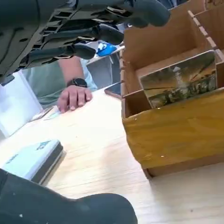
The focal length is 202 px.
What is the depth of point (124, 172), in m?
0.223
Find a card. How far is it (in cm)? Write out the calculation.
Location: (179, 81)
Opposite edges: (146, 95), (216, 68)
Apparent span = sqrt((216 - 146)**2 + (95 - 68)**2) = 75 px
True span ~ 5.3 cm
Distance from the camera = focal length * true span / apparent span = 202 * 5.3 / 75 = 14.3 cm
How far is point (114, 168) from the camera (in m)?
0.237
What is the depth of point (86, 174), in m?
0.247
